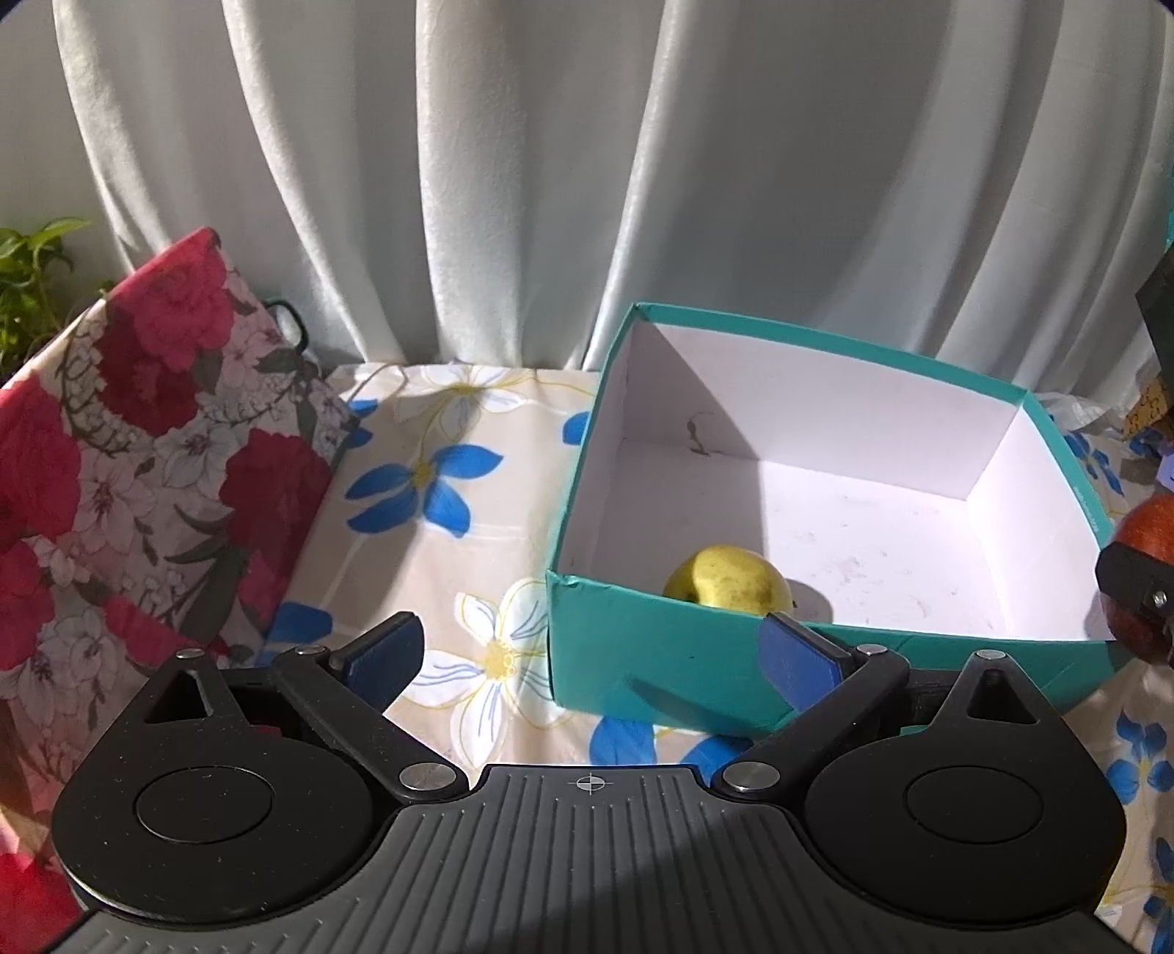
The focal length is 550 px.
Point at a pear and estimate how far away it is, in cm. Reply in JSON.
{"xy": [727, 577], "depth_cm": 23.8}
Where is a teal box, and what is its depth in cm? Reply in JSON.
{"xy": [927, 514], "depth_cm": 34.7}
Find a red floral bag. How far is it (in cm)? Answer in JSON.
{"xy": [173, 445], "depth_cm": 23.7}
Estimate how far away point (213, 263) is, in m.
0.265
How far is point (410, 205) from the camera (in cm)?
36.5
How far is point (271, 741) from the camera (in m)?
0.062
